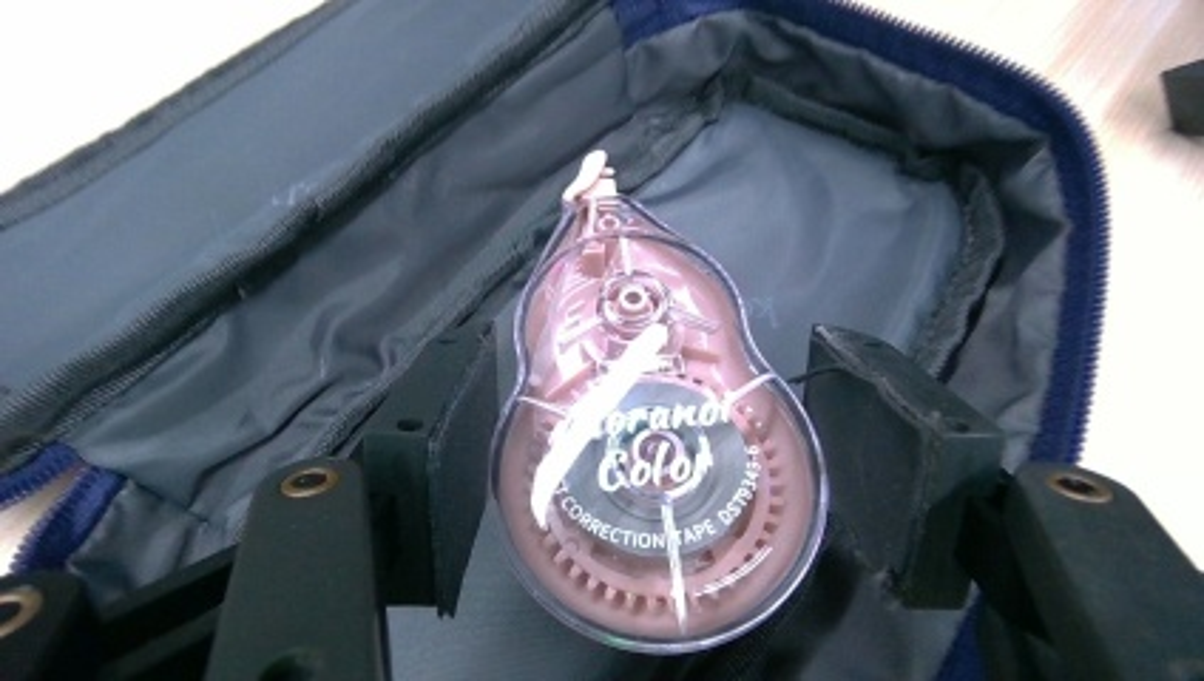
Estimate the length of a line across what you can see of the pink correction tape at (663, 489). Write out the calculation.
Physical span ~ 4.0 cm
Opposite edges: (494, 490), (752, 345)
Span in the image = sqrt((752 - 494)**2 + (490 - 345)**2) = 296 px
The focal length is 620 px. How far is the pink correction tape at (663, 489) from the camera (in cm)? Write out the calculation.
Distance from the camera = focal length * physical span / span in the image = 620 * 4.0 / 296 = 8.4 cm
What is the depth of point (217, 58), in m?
0.21
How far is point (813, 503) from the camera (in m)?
0.08
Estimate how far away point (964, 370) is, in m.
0.14
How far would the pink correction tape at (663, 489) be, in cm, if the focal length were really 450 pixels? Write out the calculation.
Distance from the camera = focal length * physical span / span in the image = 450 * 4.0 / 296 = 6.1 cm
